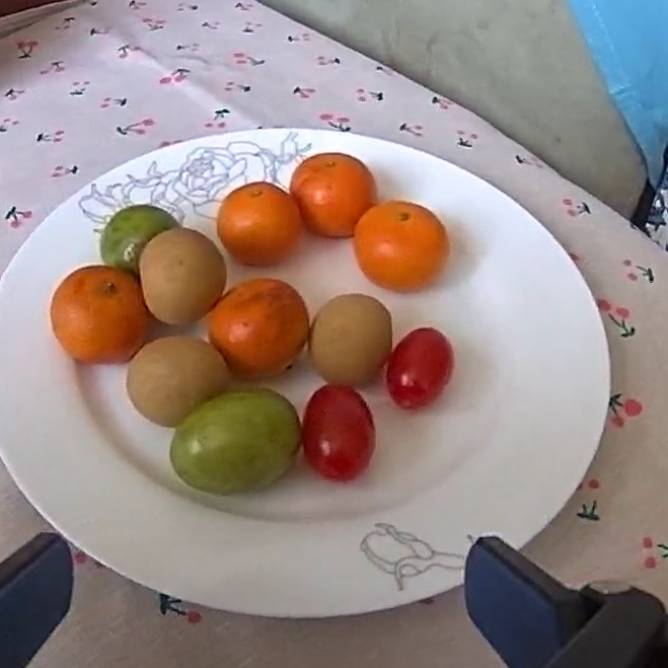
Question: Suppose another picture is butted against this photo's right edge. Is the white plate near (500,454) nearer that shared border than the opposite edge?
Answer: yes

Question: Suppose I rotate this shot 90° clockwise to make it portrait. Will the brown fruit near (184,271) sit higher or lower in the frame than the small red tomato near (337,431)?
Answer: higher

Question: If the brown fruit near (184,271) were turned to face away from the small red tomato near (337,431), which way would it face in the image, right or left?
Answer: left

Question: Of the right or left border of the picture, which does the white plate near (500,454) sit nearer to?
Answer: right

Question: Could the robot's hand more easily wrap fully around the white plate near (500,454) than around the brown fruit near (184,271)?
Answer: no

